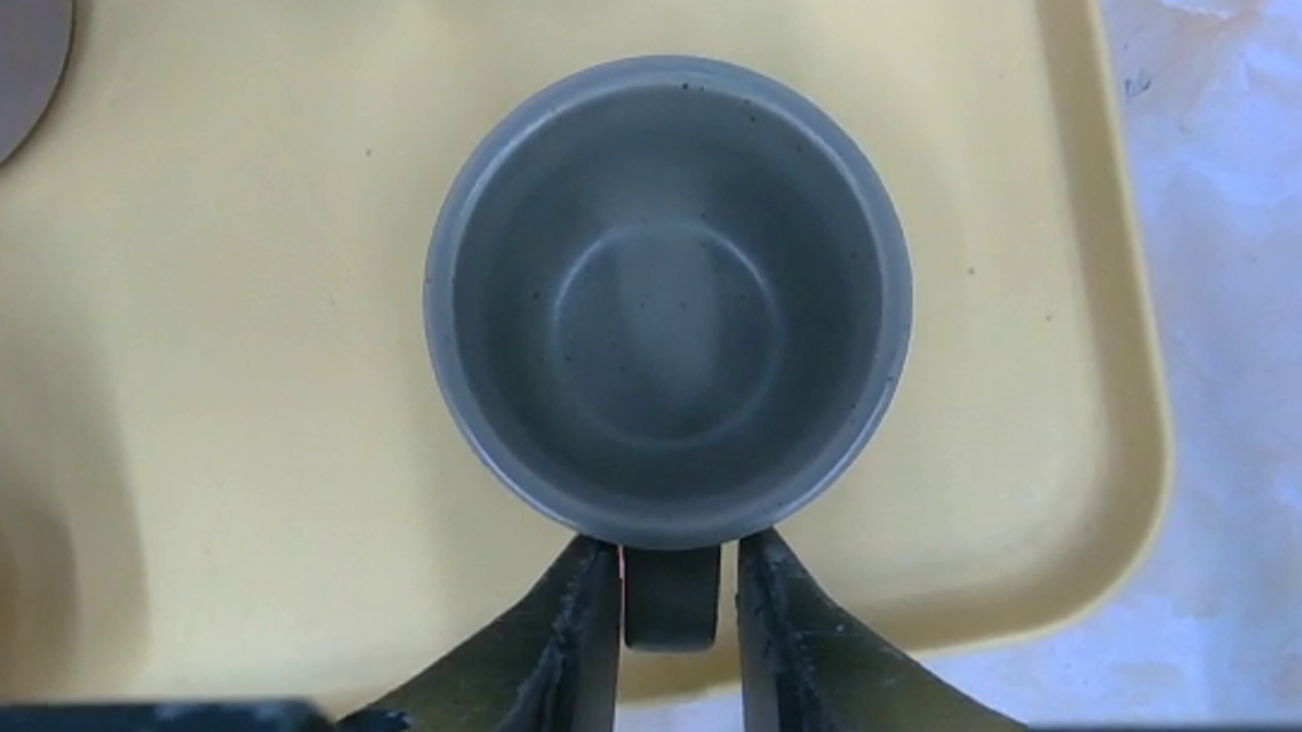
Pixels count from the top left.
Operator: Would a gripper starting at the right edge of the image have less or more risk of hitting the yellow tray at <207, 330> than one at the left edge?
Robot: Less.
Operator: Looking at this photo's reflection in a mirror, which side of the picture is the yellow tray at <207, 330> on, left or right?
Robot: Right.
